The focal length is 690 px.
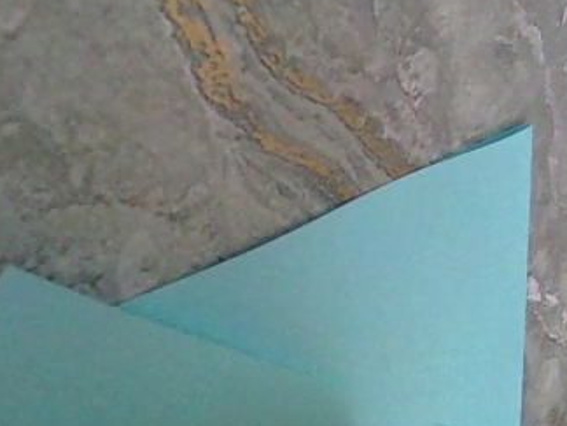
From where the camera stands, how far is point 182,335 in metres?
0.07

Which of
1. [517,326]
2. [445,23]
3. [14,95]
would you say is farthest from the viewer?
[517,326]

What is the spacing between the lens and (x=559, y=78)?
0.10m

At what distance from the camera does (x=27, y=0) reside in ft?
0.17

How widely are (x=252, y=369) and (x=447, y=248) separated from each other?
3.3 cm

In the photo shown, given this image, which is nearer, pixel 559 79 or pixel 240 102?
pixel 240 102

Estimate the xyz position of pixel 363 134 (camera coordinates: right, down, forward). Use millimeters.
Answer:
(9, -9, 77)

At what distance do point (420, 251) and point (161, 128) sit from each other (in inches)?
1.58

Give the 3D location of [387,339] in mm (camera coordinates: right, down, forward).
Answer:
(13, 16, 87)

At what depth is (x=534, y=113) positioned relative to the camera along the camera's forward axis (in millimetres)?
98

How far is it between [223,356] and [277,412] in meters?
0.01

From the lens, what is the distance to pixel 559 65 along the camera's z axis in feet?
0.32

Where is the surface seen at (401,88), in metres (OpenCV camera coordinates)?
(0.014, -0.014, 0.079)

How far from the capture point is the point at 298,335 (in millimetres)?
77

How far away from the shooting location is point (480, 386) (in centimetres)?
10.3

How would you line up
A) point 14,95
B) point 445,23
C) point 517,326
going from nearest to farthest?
point 14,95, point 445,23, point 517,326

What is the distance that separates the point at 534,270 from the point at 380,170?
0.146ft

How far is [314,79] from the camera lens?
0.07m

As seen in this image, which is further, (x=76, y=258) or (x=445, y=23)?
(x=445, y=23)

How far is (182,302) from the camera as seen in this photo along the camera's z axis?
0.07 m

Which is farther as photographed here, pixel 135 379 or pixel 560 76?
pixel 560 76

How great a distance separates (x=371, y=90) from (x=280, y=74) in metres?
0.01

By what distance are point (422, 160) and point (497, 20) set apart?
0.02m
